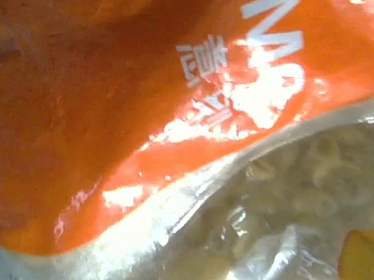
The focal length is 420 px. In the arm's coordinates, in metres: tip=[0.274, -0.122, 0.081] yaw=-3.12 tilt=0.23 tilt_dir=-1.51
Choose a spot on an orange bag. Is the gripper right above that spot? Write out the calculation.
Orange bag: pixel (135, 19)
Where the gripper would land: (132, 207)
Offset right in the picture: about 0.001 m
Offset up in the picture: about 0.050 m
Picture right, in the arm's axes = (cos(yaw), sin(yaw)) = (cos(-3.12), sin(-3.12)) = (-1.000, -0.022)
Picture up, in the arm's axes = (-sin(yaw), cos(yaw)) = (0.022, -1.000)
Move = offset right * picture right + offset up * picture up = 0.001 * (-1.000, -0.022) + 0.050 * (0.022, -1.000) = (0.000, -0.050) m
Target = tip + move = (0.274, -0.122) + (0.000, -0.050) = (0.274, -0.172) m
Length of the move = sqrt(0.000^2 + (-0.050)^2) = 0.050 m
Lined up (within 0.02 m)? 0.050 >= 0.02, so no
